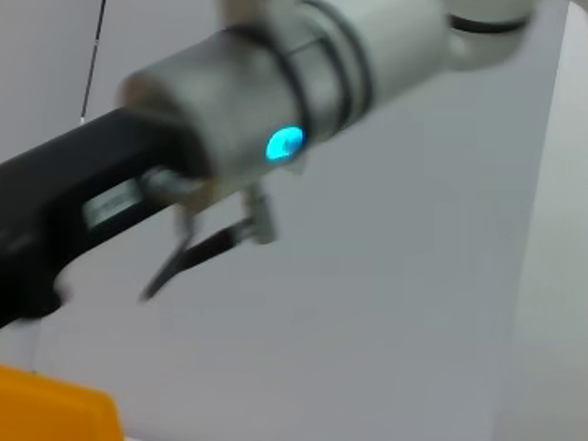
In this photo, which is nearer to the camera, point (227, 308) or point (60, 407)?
point (60, 407)

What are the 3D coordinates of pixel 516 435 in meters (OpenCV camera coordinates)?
(0.543, 0.526, 2.531)

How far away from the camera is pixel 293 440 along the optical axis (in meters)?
0.850

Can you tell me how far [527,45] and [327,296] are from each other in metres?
0.264

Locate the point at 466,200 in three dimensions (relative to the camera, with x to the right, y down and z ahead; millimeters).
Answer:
(141, -17, 833)

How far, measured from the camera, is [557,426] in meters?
2.515

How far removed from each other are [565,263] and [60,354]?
1.850m

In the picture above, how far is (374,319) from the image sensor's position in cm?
84.3

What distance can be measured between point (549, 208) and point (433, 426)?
1.797 metres

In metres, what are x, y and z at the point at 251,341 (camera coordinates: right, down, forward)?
(-0.036, 0.103, 0.861)

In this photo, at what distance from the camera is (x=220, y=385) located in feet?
2.837

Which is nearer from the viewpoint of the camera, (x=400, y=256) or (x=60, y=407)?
(x=60, y=407)

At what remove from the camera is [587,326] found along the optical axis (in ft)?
8.234

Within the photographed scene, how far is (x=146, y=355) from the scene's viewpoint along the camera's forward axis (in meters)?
0.879

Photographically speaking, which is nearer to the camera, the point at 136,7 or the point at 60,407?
the point at 60,407

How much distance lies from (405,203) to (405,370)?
13.7 centimetres

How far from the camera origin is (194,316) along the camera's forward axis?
2.860 feet

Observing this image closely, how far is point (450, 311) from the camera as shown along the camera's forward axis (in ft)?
2.728

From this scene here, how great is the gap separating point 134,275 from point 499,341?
1.032 feet

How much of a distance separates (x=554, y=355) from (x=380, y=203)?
180.0 cm

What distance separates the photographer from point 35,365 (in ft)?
2.945
